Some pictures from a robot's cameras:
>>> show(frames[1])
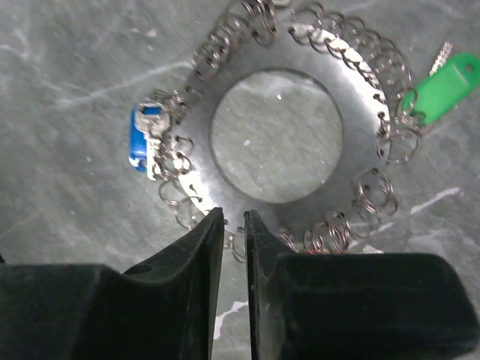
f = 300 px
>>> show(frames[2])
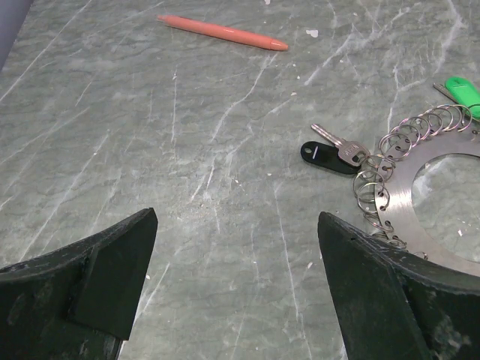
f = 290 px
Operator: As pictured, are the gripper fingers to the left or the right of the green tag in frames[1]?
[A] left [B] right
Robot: A
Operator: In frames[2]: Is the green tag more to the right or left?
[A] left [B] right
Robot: B
